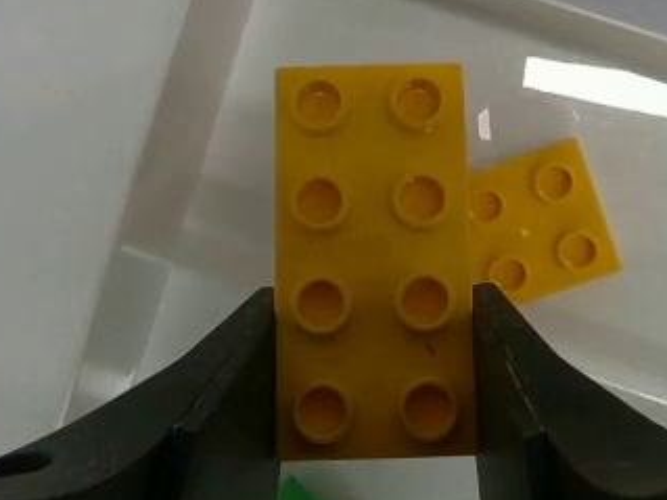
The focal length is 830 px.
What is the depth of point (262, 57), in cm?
21.1
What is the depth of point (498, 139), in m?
0.204
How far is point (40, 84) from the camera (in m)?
0.222
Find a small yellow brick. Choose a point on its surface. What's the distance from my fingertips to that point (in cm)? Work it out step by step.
Where the fingertips would meet: pixel (380, 303), depth ≈ 14.9 cm
Small yellow brick: pixel (542, 218), depth ≈ 18.4 cm
Forward = object depth - fingertip depth = 18.4 - 14.9 = 3.5 cm
Right of the fingertips ≈ 3.5 cm
Down from the fingertips ≈ -1.4 cm
Total distance = sqrt(forward^2 + right^2 + down^2) = sqrt(3.5^2 + 3.5^2 + (-1.4)^2) = 5.1 cm
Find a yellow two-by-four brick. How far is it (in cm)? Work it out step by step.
Position in the image: (371, 210)
Edge pixels: (370, 66), (380, 457)
Apparent size = sqrt((380 - 370)^2 + (457 - 66)^2) = 391 px
Actual size ≈ 6.2 cm
Distance from the camera = focal length * actual size / apparent size = 830 * 6.2 / 391 = 13.2 cm
